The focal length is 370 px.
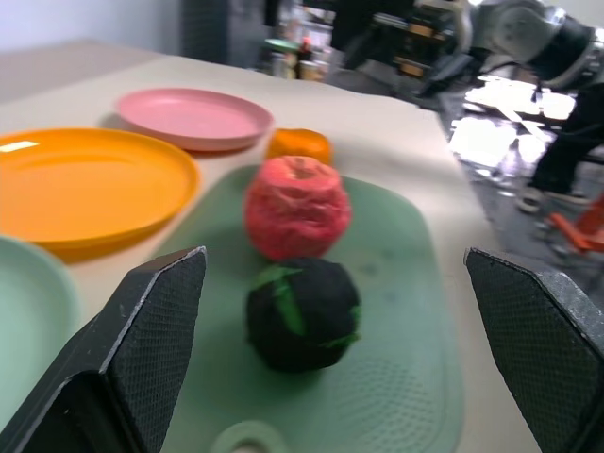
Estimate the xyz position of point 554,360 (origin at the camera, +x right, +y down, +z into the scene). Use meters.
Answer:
(0.045, 0.024, 0.066)

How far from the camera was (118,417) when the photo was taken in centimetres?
5.8

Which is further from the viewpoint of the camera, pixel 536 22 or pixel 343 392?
pixel 536 22

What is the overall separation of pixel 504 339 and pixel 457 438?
126 mm

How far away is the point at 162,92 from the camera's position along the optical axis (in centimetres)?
52.9

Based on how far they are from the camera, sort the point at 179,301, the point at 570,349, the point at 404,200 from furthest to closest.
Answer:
the point at 404,200, the point at 179,301, the point at 570,349

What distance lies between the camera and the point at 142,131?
40.5 centimetres

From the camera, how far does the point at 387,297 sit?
0.840 feet

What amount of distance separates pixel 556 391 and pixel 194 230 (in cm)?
26.0

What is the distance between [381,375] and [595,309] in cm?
15.3

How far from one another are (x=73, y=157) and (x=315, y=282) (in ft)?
0.995

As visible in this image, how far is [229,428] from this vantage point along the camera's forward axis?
164 mm

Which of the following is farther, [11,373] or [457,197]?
[457,197]

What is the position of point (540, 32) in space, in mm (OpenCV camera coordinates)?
(221, -182, 341)

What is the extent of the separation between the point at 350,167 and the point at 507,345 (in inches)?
14.59

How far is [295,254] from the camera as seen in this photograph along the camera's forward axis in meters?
0.252

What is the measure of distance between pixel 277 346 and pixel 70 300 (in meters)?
0.115

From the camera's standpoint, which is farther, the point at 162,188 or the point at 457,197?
the point at 457,197

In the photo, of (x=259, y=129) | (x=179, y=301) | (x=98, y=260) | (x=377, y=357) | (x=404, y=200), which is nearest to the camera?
(x=179, y=301)

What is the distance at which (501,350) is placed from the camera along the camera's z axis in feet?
0.275

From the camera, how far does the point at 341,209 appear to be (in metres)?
0.254

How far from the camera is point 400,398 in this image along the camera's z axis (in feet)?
0.630

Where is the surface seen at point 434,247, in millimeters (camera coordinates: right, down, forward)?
(114, 17, 321)
